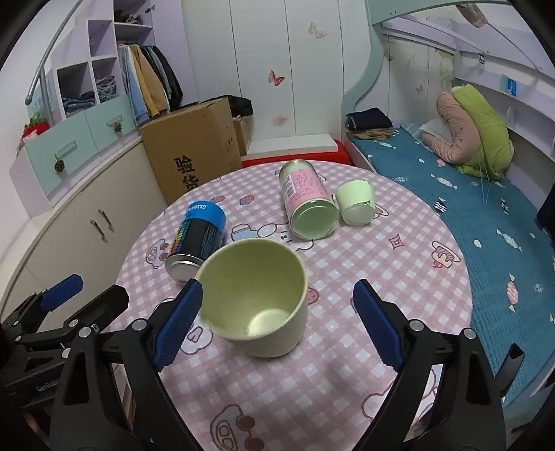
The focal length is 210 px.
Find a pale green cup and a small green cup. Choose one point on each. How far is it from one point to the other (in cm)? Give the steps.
Pale green cup: at (256, 298), depth ~ 19.9 cm
Small green cup: at (355, 205), depth ~ 28.2 cm
Gap in the image plane ~ 16.2 cm
Depth gap = 28.2 - 19.9 = 8.3 cm
Straight-line distance = sqrt(gap in the image plane**2 + depth gap**2) = sqrt(16.2**2 + 8.3**2) = 18.2 cm
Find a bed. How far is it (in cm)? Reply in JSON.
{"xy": [451, 180], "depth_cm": 88.2}
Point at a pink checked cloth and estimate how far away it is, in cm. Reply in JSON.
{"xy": [381, 250], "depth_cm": 27.1}
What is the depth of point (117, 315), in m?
0.10
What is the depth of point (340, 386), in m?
0.15
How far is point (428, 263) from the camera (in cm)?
23.7
